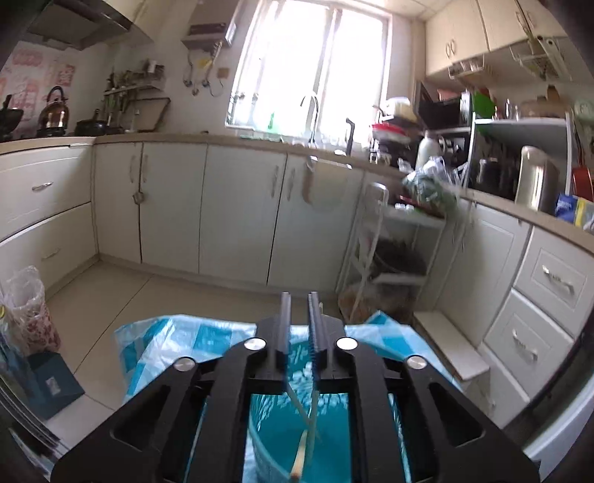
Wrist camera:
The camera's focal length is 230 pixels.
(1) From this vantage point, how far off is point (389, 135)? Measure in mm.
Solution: 1169
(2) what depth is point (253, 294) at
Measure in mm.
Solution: 1198
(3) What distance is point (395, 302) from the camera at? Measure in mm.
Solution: 1016
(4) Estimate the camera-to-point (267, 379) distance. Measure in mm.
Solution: 66
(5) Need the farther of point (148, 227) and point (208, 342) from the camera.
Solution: point (148, 227)
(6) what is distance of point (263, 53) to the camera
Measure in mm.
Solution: 1262
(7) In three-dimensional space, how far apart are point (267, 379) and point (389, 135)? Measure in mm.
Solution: 1409
